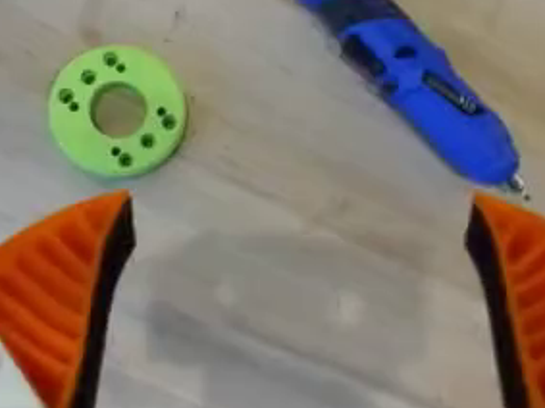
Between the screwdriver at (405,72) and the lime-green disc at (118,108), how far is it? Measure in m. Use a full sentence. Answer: The screwdriver at (405,72) lies at a distance from the lime-green disc at (118,108) of about 0.202 m.
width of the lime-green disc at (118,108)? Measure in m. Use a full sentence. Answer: To grasp the lime-green disc at (118,108), the gripper must open about 0.091 m.
